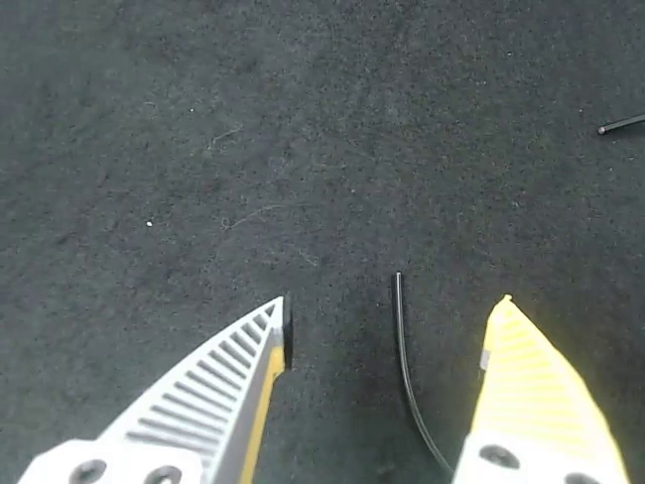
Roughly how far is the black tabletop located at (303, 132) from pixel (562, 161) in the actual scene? 11.4 cm
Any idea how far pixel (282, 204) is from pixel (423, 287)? 6.6 cm
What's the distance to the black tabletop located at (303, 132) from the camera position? 19.7 cm
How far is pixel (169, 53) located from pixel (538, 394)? 19.1 cm
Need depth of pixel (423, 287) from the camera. 18.2 cm
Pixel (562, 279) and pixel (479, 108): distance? 8.2 cm
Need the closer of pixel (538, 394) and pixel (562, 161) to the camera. Pixel (538, 394)
